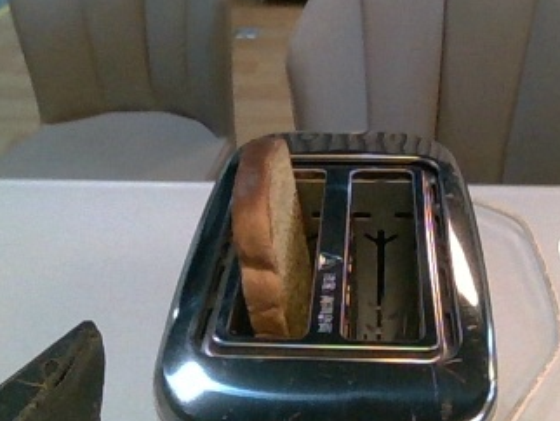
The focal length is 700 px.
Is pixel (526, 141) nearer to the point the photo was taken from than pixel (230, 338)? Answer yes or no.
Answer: no
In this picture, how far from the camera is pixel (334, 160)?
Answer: roughly 437 millimetres
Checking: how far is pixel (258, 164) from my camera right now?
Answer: roughly 371 millimetres
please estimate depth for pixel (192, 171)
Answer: roughly 1329 millimetres
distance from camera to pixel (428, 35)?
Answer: roughly 1089 millimetres
